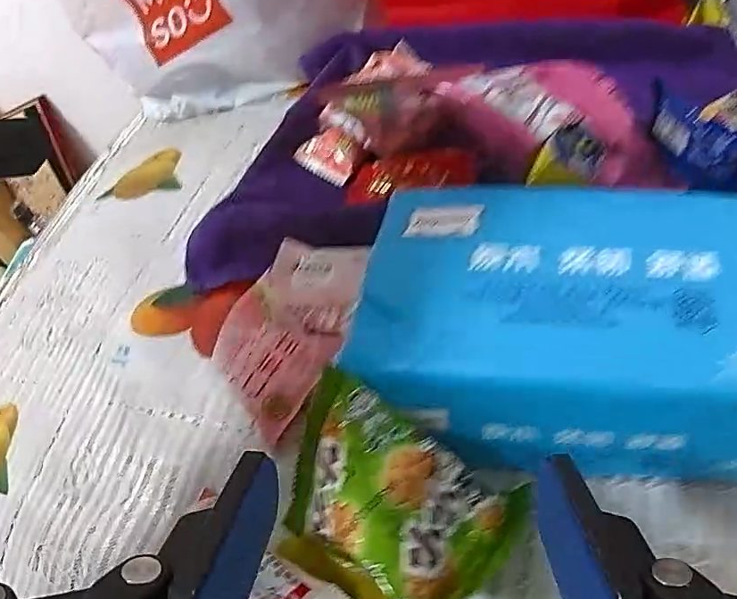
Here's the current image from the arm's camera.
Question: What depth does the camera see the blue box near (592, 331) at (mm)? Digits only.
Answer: 146

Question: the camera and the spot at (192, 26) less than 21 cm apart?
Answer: no

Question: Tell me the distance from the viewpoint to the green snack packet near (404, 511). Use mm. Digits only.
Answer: 143

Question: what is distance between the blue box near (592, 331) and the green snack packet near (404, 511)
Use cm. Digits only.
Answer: 7.3

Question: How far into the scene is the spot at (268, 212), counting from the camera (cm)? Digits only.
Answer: 26.8

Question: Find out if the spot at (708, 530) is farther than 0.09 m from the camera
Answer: yes

